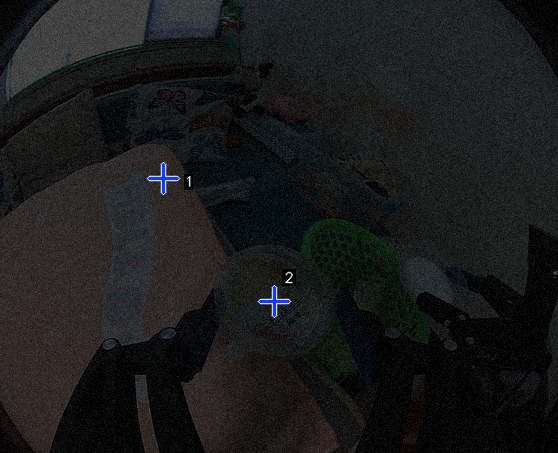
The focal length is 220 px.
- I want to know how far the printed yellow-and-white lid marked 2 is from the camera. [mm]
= 115
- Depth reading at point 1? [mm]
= 365
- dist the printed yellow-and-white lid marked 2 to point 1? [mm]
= 366
